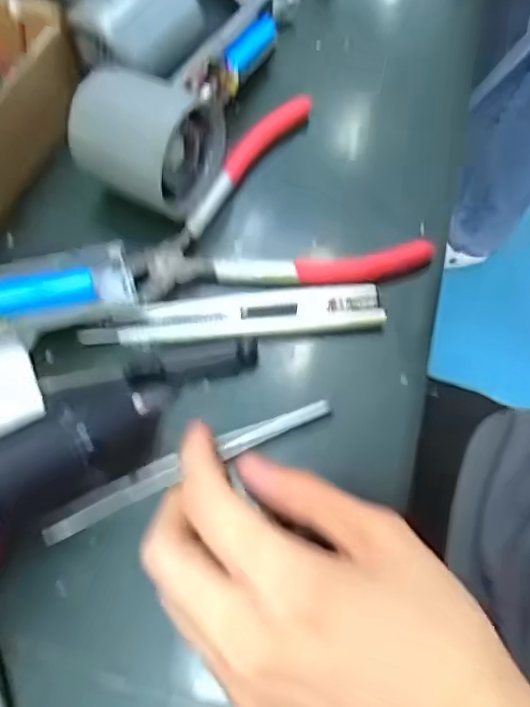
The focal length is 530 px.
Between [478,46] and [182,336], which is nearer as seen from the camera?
[182,336]

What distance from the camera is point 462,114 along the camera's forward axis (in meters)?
0.861

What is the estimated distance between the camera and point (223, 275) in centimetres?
26.2

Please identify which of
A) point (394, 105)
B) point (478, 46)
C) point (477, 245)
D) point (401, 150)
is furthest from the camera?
point (477, 245)

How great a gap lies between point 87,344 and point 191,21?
182 millimetres

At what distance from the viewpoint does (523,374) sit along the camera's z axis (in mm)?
1077

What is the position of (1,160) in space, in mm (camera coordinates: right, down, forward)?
(-132, -97, 268)

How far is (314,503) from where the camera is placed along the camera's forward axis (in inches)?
7.62

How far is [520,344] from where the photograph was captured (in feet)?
3.550

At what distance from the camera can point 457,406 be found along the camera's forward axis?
465mm

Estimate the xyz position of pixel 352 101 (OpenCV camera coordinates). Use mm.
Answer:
(142, -407, 863)

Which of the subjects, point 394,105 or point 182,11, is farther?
point 394,105

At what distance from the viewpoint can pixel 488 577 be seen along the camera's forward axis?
0.339 m

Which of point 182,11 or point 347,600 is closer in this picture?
point 347,600

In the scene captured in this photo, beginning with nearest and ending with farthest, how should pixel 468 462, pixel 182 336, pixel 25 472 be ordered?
1. pixel 25 472
2. pixel 182 336
3. pixel 468 462

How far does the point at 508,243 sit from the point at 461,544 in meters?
0.855

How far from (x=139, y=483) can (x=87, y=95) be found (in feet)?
0.591

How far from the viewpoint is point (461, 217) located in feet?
3.350

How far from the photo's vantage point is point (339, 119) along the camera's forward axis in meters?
0.904

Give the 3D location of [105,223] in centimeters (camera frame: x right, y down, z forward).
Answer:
(-8.4, -6.9, 28.1)

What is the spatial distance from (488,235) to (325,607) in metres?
1.027

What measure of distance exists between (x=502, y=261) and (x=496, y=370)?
218mm

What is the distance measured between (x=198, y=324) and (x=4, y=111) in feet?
0.464
